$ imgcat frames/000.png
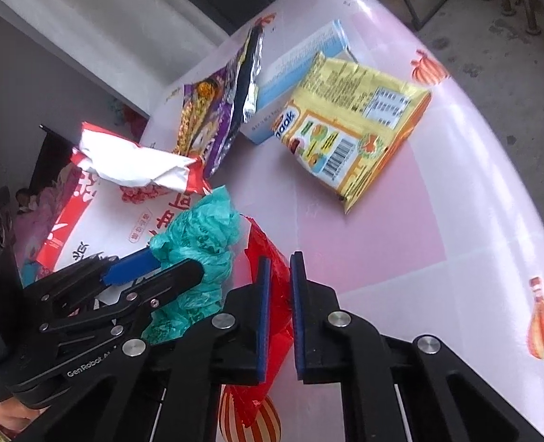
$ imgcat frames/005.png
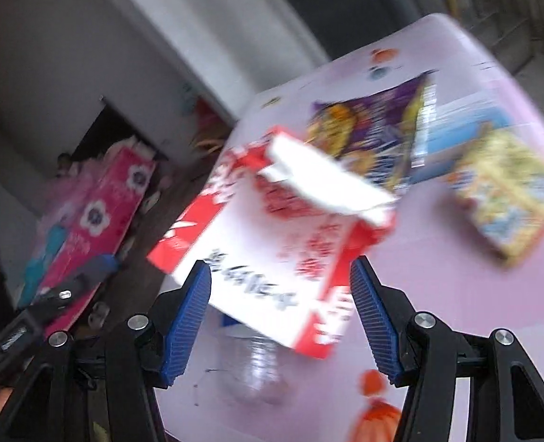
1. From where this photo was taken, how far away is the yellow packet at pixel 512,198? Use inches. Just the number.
6.5
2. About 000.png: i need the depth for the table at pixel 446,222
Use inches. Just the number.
5.6
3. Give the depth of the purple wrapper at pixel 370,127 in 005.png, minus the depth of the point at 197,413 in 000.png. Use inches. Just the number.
10.3
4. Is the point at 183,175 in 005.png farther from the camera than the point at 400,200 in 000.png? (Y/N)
Y
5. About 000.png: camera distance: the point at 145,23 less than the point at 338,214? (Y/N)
N
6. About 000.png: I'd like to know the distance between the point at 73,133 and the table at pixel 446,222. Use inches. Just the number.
107.9
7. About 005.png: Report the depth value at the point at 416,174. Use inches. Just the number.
10.5
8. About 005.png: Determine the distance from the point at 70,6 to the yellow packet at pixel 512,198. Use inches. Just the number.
104.4
